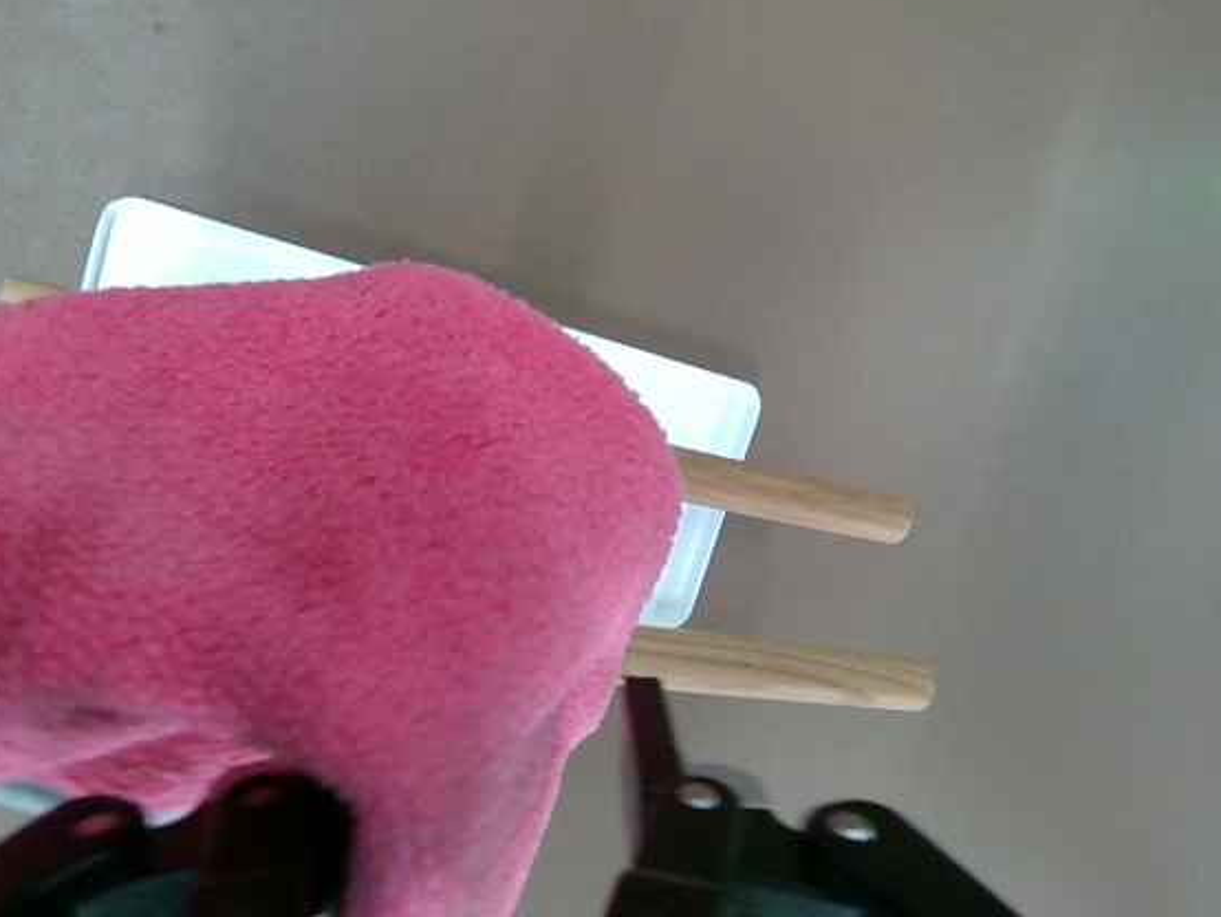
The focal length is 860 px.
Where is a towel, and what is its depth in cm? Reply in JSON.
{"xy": [338, 530], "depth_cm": 11.1}
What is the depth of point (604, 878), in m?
0.367
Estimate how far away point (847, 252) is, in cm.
34.7
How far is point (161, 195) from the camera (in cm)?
26.0
